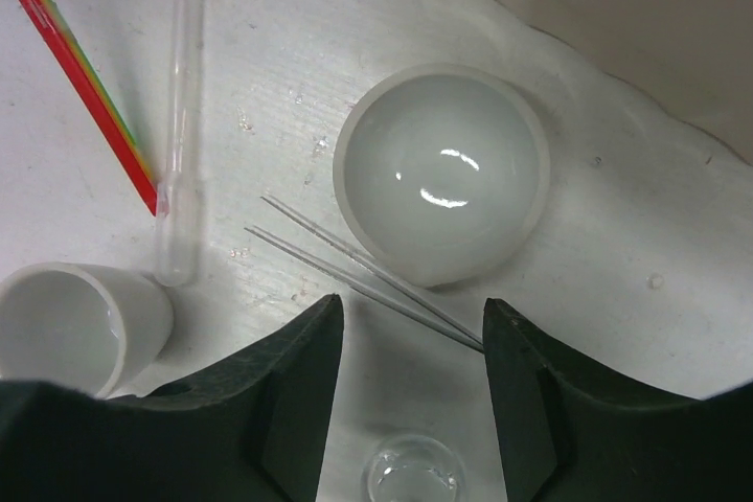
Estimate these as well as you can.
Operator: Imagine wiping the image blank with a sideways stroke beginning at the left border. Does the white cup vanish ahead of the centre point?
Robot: yes
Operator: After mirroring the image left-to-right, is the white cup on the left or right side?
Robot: right
